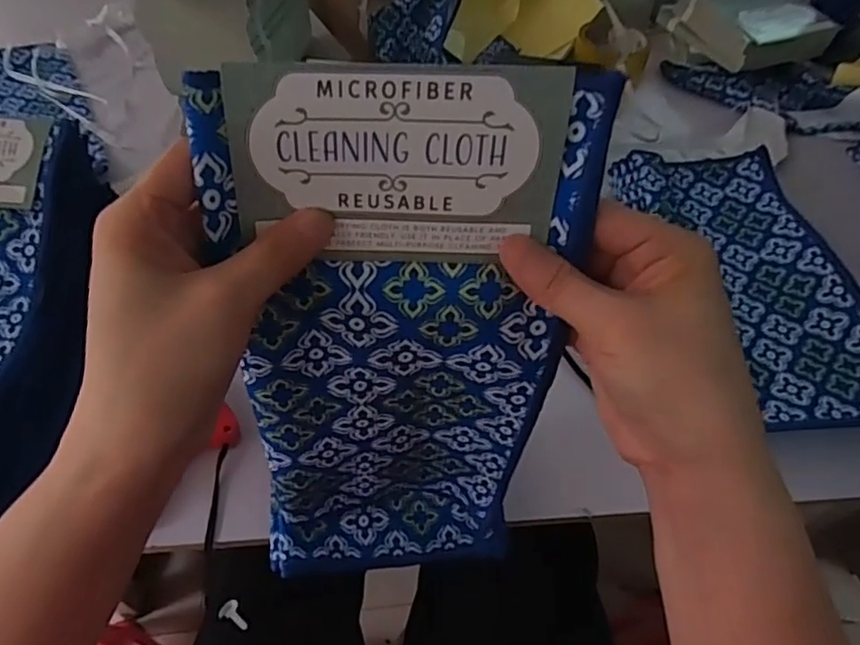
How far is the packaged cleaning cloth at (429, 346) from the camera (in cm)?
30.2
